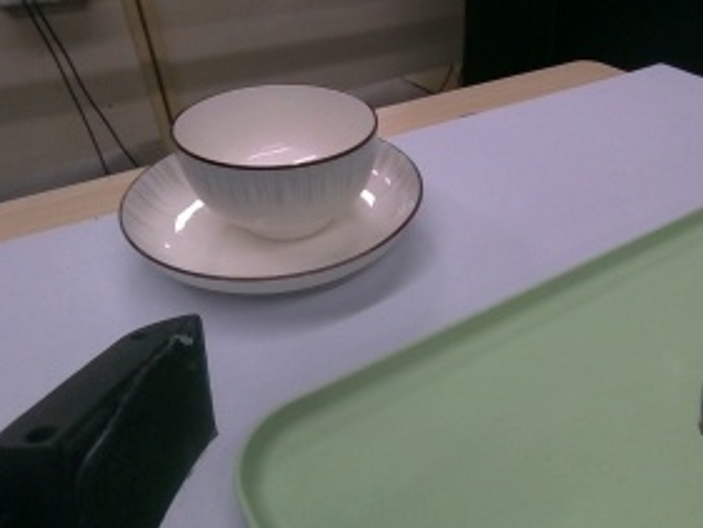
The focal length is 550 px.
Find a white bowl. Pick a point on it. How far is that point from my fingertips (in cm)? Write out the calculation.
Where the fingertips would meet: pixel (446, 336), depth ≈ 11.4 cm
White bowl: pixel (268, 181), depth ≈ 27.1 cm
Forward = object depth - fingertip depth = 27.1 - 11.4 = 15.7 cm
Right of the fingertips ≈ -7.5 cm
Down from the fingertips ≈ -6.7 cm
Distance = √(forward² + right² + down²) = √(15.7² + (-7.5)² + (-6.7)²) = 18.6 cm
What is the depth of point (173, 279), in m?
0.315
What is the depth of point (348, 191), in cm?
30.0
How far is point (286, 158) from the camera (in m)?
0.356
